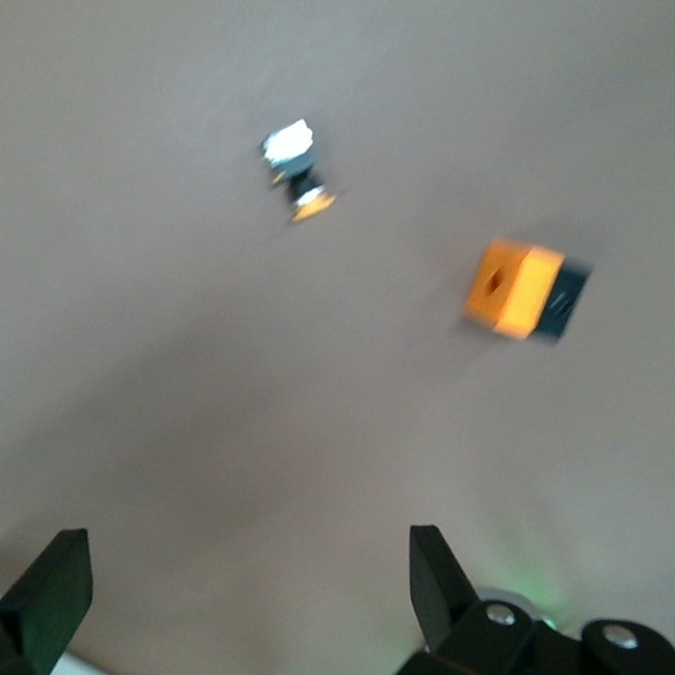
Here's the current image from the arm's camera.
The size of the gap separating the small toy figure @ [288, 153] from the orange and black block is 161 millimetres.
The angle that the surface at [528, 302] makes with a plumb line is 85°.
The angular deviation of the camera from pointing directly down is 20°.
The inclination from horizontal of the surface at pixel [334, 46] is 0°.
